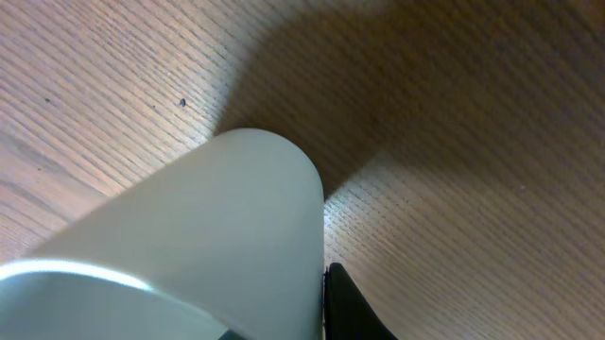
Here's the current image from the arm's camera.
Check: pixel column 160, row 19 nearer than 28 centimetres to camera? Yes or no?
yes
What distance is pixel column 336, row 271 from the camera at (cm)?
8.6 centimetres
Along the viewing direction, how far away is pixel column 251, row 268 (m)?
0.064 metres
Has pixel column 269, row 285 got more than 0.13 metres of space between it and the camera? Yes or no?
no
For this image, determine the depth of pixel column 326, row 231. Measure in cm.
14.5 centimetres
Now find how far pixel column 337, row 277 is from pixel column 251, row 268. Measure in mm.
29 millimetres
